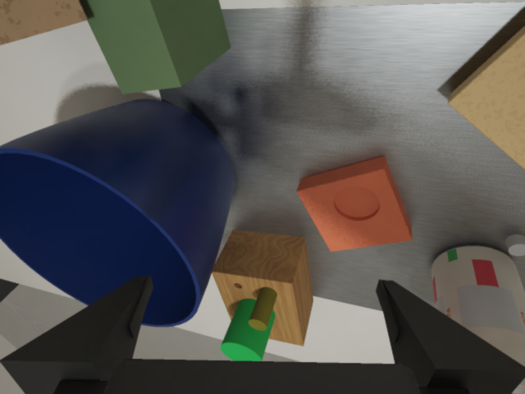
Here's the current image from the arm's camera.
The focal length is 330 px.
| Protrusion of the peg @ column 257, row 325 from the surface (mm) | 35 |
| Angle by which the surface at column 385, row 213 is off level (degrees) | 0 |
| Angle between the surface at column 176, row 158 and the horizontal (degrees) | 80 |
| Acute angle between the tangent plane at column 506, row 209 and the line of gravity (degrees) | 90 |
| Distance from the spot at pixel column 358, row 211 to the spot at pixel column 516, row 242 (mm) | 125 |
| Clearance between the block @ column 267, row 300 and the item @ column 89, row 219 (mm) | 14 |
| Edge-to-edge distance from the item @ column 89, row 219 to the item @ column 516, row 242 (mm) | 234 |
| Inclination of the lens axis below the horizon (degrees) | 47 |
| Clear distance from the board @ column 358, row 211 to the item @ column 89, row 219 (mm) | 61 |
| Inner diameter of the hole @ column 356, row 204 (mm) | 38 |
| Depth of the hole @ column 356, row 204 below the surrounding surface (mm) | 5 |
